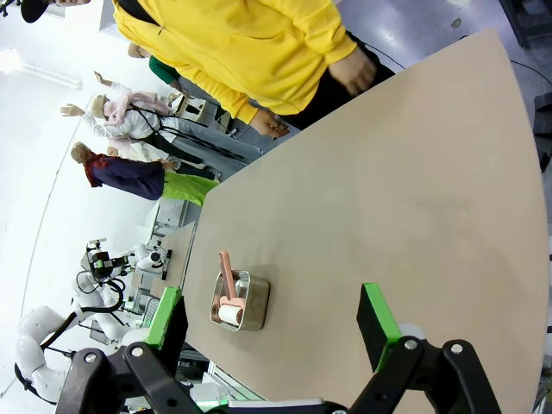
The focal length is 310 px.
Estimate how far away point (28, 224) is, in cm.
277.0
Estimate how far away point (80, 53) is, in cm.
293.4
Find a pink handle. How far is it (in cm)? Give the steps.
Location: (222, 256)
Edge pixels: (222, 250), (231, 298)
Size in the image = sqrt((231 - 222)**2 + (298 - 250)**2) = 49 px
Physical size ~ 11.0 cm
Distance = focal length * physical size / size in the image = 310 * 11.0 / 49 = 69.6 cm
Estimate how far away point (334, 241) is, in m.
0.518
